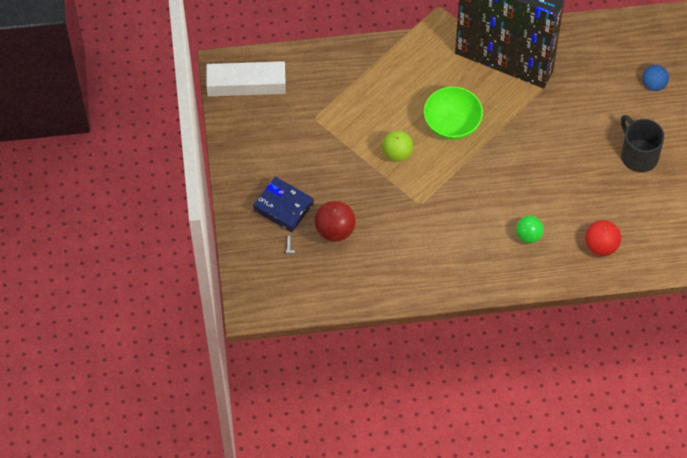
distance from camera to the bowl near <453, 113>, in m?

4.36 meters, roughly.

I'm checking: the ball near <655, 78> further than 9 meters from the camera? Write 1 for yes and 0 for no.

0

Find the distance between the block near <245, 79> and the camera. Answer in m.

It's roughly 4.36 meters from the lens.

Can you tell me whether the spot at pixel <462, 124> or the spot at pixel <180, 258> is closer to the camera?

That's the spot at pixel <462, 124>.

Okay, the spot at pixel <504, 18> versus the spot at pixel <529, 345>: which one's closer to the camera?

The spot at pixel <504, 18> is closer to the camera.

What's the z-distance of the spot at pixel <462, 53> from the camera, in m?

It's 4.42 meters away.

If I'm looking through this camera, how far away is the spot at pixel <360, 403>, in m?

Close to 5.07 meters.

